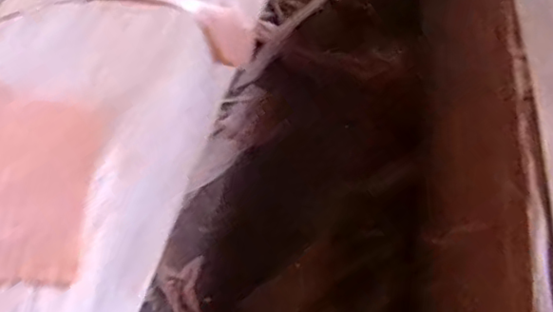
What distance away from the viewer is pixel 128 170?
81.2 cm

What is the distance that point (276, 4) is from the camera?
7.102 ft

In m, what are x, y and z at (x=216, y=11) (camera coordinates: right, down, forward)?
(-0.104, -0.247, 1.047)

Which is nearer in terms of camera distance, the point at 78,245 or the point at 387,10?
the point at 78,245

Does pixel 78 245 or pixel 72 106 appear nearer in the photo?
pixel 78 245

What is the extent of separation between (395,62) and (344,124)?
0.23 m

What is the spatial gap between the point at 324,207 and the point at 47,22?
92.9 cm

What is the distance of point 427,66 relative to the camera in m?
1.67

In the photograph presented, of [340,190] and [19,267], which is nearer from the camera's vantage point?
[19,267]

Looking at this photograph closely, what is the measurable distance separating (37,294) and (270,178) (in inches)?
43.86

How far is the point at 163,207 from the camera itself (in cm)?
88.5

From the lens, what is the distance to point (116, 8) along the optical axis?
0.94m

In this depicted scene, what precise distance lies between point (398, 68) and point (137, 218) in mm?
1127

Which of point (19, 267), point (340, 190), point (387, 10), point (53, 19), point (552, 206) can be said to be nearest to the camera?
point (19, 267)

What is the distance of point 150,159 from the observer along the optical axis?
0.86m

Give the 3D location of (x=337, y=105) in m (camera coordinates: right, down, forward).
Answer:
(0.177, -0.150, 1.810)

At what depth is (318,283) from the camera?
150.1cm

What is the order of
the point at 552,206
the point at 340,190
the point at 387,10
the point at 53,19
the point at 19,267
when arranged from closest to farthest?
the point at 19,267 < the point at 552,206 < the point at 53,19 < the point at 340,190 < the point at 387,10

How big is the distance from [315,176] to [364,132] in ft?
0.60

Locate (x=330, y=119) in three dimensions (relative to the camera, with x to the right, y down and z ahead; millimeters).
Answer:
(153, -107, 1800)

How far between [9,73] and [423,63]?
1.16m

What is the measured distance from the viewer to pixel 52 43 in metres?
0.87

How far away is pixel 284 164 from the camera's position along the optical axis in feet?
5.81
